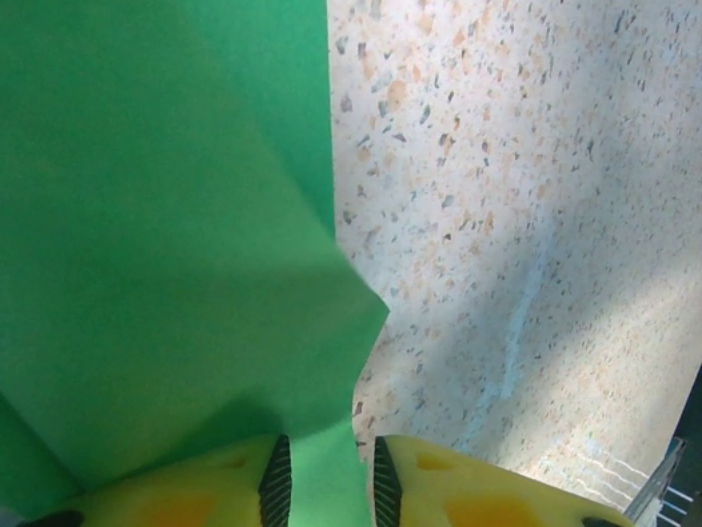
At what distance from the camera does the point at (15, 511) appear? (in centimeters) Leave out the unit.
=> 6.0
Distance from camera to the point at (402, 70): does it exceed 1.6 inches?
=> Yes.
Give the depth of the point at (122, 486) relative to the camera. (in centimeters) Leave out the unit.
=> 6.7
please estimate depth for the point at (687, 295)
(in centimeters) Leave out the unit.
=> 33.1
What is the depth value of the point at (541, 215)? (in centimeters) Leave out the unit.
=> 14.2
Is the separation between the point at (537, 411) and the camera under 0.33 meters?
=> Yes.
